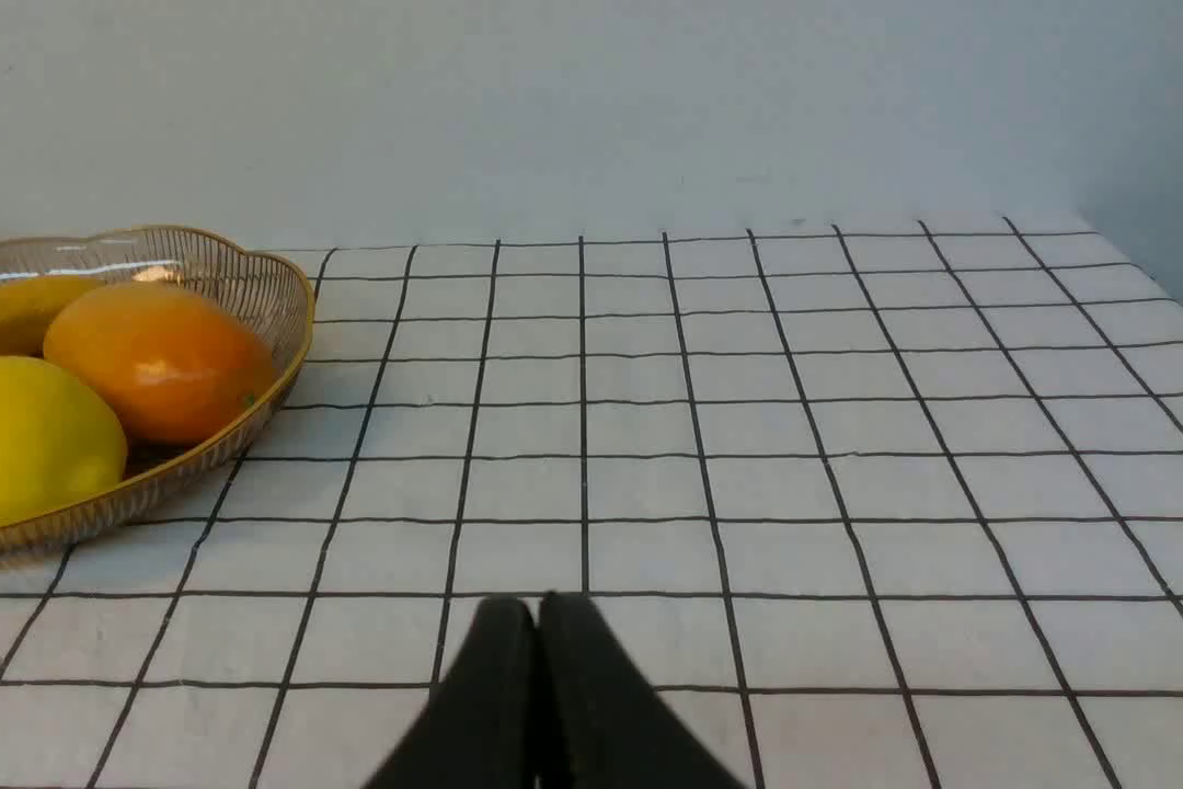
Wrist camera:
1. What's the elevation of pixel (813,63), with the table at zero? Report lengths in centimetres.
9.0
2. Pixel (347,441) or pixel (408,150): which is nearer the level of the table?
pixel (347,441)
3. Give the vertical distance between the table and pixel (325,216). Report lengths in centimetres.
1.8
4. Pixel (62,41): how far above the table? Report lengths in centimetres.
12.5
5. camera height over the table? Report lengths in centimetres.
24.7
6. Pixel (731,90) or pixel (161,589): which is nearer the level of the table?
pixel (161,589)
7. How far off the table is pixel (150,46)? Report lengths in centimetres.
11.9
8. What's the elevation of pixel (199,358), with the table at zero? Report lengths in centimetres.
4.8
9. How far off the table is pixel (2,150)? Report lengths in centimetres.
6.7
